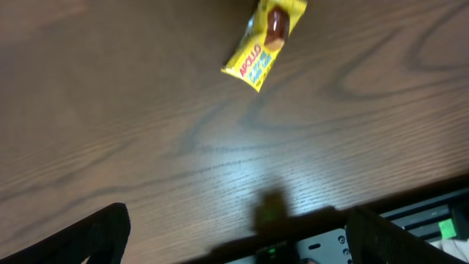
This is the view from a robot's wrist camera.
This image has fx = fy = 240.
side offset from the fingertips to the yellow packet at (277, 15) - Right: 1.8 in
forward distance from fingertips along the gripper's pointing direction to the yellow packet - 8.7 in
Aim at the yellow packet image vertical direction - Up
